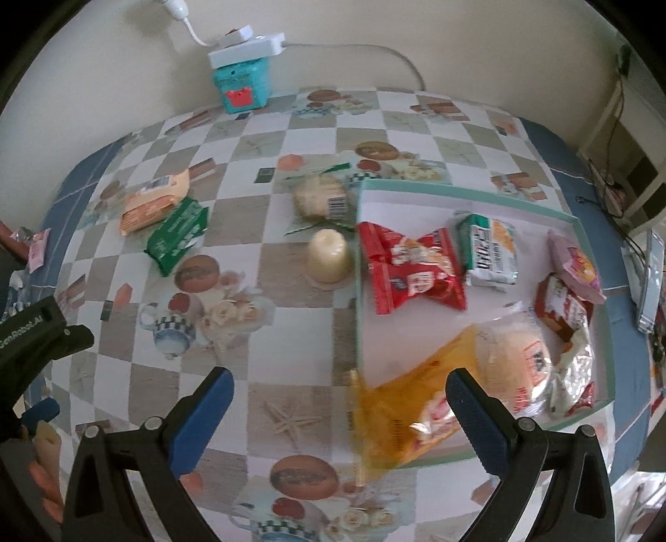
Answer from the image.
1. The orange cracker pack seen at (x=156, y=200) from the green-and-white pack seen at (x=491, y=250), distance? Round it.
About 35 cm.
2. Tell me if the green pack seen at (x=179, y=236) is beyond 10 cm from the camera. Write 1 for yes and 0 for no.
1
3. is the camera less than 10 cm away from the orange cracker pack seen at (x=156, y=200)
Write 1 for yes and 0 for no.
0
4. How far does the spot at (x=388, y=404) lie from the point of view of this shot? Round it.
About 14 cm.
